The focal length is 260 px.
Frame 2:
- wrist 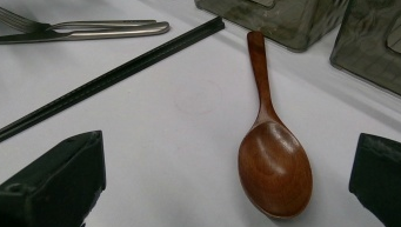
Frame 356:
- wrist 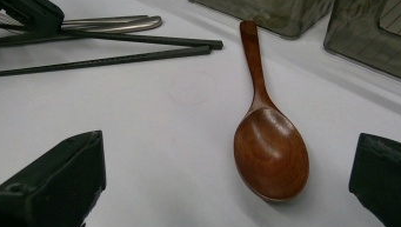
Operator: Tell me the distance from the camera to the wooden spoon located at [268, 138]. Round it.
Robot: ~6 inches
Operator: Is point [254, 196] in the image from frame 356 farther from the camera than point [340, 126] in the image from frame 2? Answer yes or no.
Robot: no
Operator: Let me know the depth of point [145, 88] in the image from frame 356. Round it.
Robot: ~8 inches
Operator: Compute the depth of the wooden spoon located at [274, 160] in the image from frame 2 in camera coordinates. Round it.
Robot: ~6 inches
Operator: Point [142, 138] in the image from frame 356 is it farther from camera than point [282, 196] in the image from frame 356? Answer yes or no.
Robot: yes
